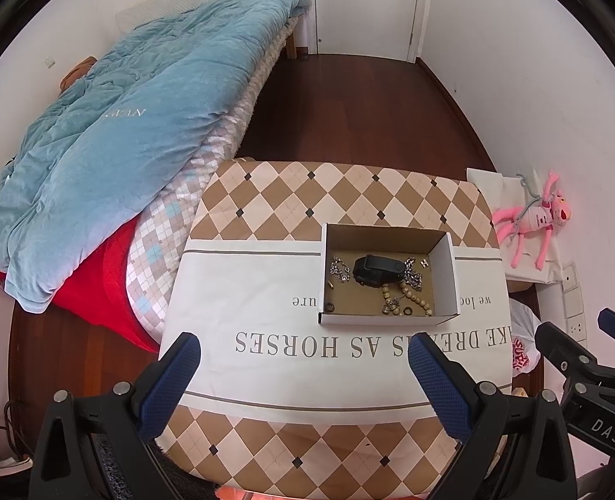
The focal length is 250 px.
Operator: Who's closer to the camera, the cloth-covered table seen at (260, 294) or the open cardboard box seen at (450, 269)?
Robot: open cardboard box
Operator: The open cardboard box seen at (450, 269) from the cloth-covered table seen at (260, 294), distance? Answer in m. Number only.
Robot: 0.271
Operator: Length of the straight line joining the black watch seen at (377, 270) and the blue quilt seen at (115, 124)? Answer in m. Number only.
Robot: 0.506
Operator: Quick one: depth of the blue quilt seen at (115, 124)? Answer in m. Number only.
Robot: 0.318
